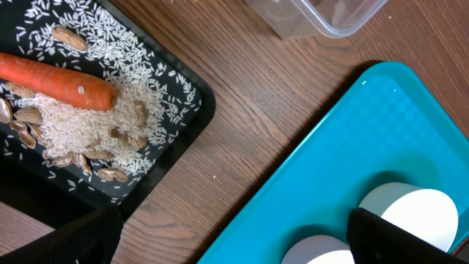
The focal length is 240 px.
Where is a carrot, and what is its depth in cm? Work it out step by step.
Position in the image: (78, 89)
Edges: (52, 96), (59, 68)
Size in pixels = √((59 − 52)² + (96 − 68)²) = 29 px
True size ≈ 2.5 cm
Depth = focal length × true size ÷ size in pixels = 240 × 2.5 ÷ 29 = 20.7 cm
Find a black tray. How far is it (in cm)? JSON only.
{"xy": [38, 194], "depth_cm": 22.4}
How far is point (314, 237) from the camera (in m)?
0.31
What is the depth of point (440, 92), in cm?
30.2
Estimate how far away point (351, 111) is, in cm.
28.1
